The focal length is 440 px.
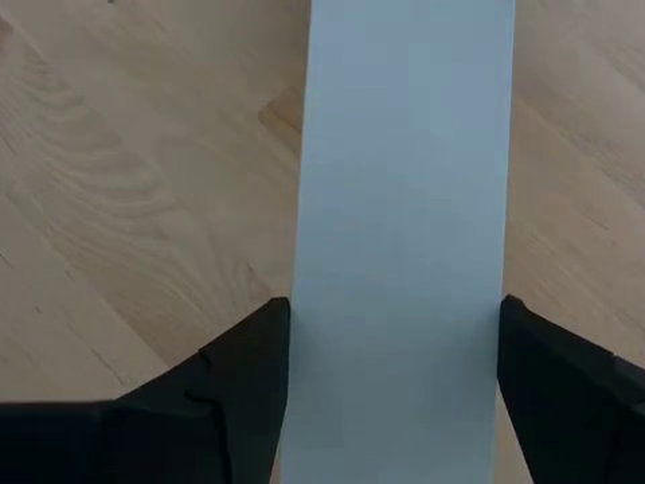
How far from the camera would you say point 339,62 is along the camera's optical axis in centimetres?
10.3

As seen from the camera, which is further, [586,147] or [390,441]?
[586,147]

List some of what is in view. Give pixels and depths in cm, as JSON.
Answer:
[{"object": "flat white cover strip", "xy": [405, 202], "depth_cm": 10.1}]

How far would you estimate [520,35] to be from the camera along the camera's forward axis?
0.198 meters

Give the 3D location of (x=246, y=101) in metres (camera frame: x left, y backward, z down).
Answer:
(0.030, -0.177, -0.056)

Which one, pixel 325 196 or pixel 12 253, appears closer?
pixel 325 196

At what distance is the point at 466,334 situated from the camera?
0.098 m

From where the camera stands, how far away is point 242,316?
16.2cm

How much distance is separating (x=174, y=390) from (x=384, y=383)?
0.051 m

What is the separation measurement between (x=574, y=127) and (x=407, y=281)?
14.3cm

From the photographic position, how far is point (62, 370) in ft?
0.513

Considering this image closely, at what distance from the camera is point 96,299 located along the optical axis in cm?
16.0

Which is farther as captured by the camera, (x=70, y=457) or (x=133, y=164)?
(x=133, y=164)

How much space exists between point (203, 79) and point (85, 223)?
0.072 meters

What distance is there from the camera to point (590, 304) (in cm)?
17.2

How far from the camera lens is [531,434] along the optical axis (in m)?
0.082

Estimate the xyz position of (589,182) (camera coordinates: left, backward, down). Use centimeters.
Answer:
(-11.6, -18.4, -2.6)

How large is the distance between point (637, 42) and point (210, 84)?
0.200 metres
